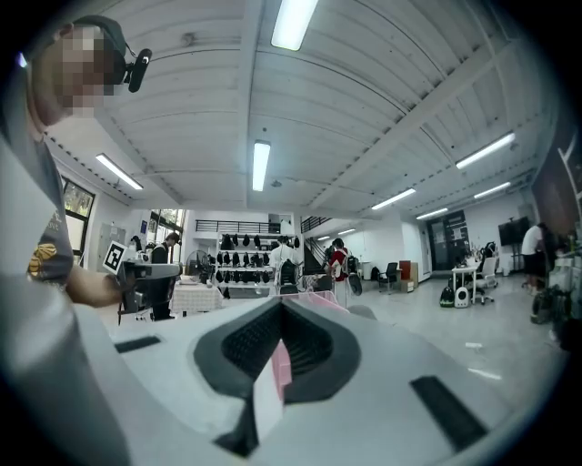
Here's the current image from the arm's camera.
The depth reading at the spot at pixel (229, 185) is 2.85 metres.
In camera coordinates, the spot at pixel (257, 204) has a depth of 3.80 metres.
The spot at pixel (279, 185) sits 2.30 metres from the camera.
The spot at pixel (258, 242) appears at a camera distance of 3.16 metres.
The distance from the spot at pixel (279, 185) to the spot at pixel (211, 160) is 1.26 metres.
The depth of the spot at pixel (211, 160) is 2.04 metres.
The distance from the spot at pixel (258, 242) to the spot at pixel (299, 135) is 2.32 metres.
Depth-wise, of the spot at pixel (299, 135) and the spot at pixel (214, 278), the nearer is the spot at pixel (299, 135).
